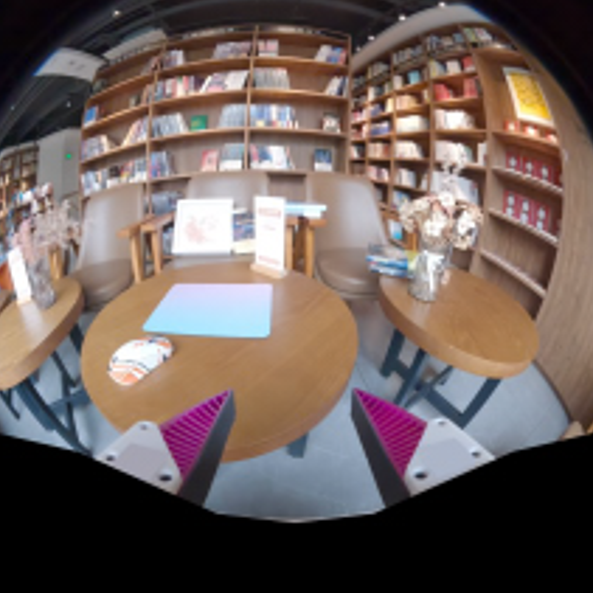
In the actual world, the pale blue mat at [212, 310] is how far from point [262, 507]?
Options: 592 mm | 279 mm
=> 592 mm
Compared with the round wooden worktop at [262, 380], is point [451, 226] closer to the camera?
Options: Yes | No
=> No
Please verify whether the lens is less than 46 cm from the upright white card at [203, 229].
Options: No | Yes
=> No
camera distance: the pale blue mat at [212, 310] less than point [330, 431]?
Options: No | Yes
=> Yes
